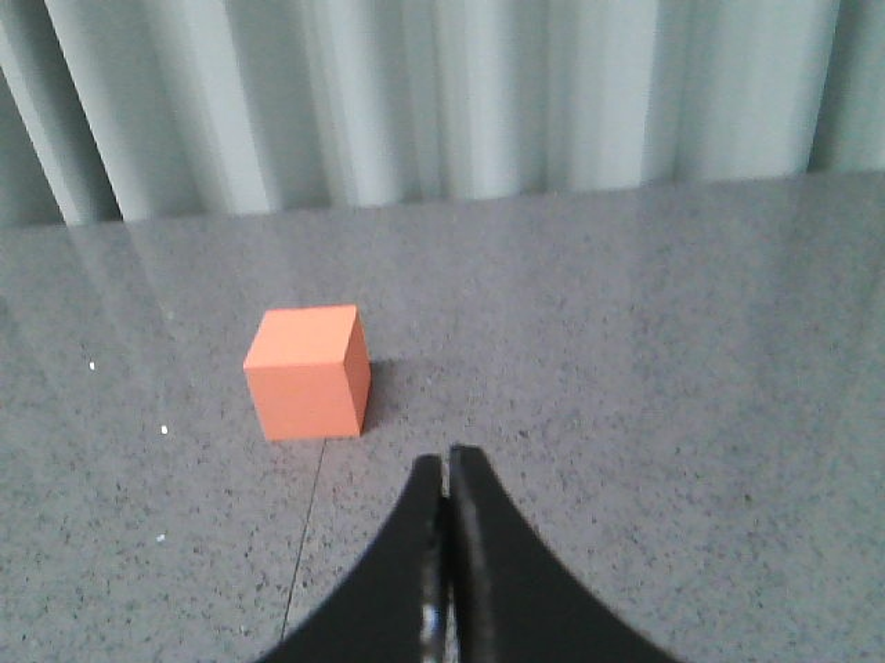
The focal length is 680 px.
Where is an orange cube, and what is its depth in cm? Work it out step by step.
Position in the image: (309, 376)
Edge pixels: (303, 309), (310, 437)
Size in the image = √((310 − 303)² + (437 − 309)²) = 128 px
Actual size ≈ 8.2 cm
Depth = focal length × actual size ÷ size in the image = 680 × 8.2 ÷ 128 = 43.6 cm
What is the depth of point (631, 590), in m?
0.327
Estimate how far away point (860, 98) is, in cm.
68.3
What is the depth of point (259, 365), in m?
0.398
